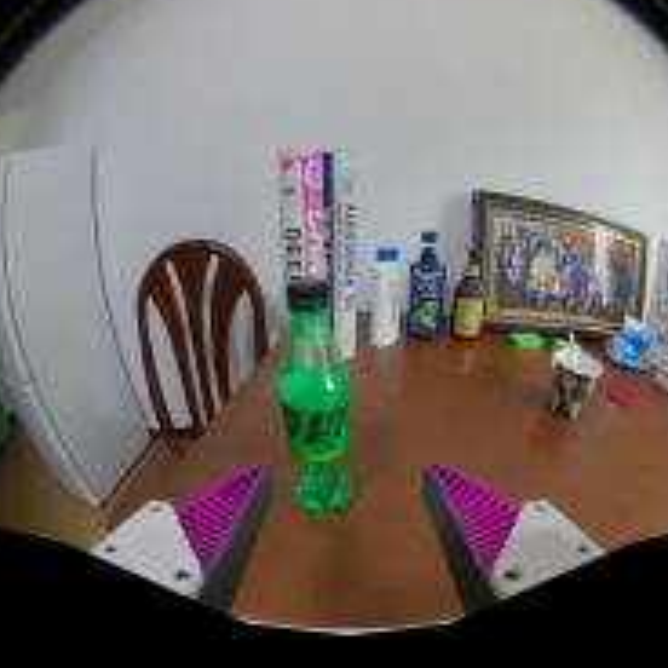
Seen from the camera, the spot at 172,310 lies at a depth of 32.3 in.
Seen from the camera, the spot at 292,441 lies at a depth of 10.4 in.
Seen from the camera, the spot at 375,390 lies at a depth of 21.2 in.
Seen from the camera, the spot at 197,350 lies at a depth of 33.5 in.
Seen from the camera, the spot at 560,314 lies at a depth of 27.4 in.
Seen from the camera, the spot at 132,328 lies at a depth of 43.6 in.
